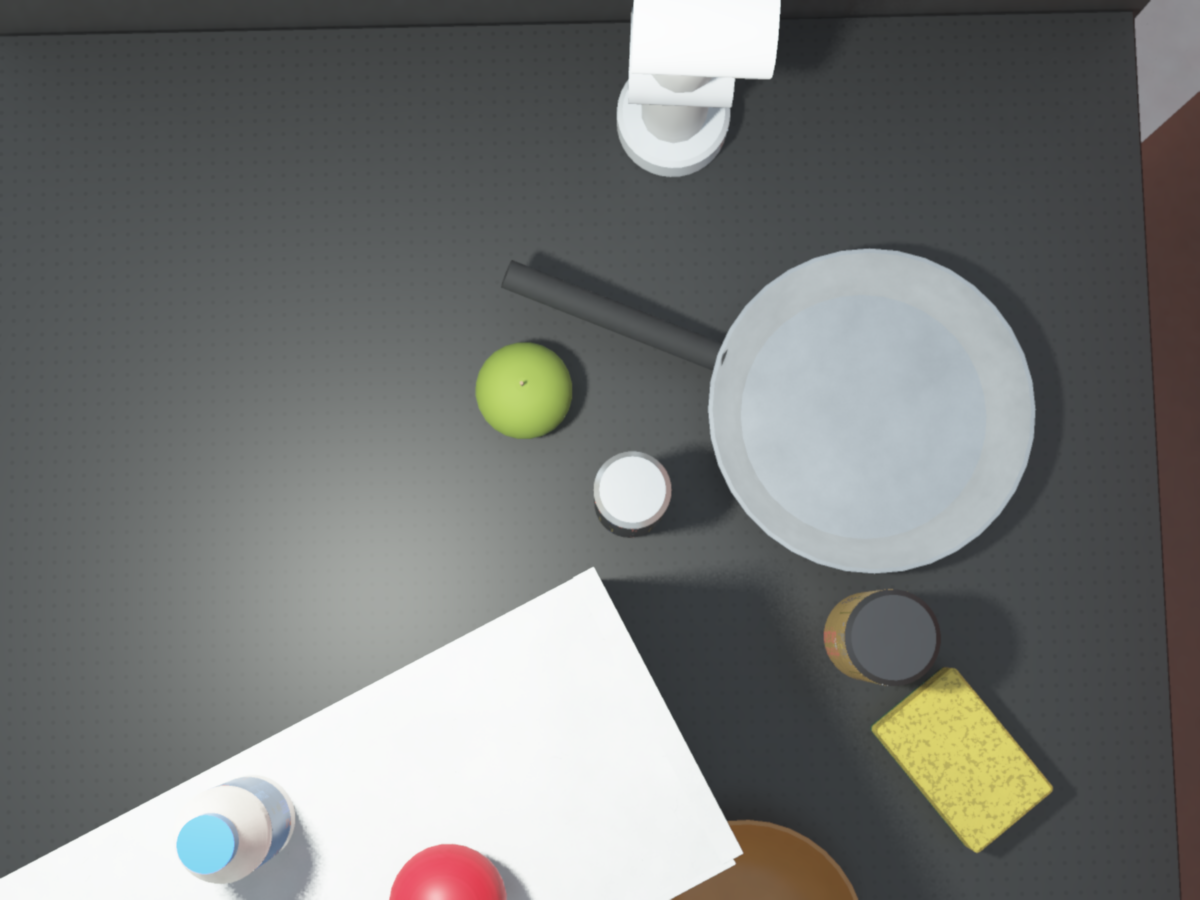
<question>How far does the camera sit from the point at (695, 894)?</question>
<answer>1.3 m</answer>
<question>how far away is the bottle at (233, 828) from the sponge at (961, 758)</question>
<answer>0.6 m</answer>
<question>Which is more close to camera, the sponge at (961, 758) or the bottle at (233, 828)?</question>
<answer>The bottle</answer>
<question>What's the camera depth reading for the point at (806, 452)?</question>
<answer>1.3 m</answer>
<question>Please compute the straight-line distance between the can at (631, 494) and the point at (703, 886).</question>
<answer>0.3 m</answer>
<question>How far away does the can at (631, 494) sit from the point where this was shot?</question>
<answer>1.2 m</answer>
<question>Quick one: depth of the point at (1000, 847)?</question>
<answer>1.3 m</answer>
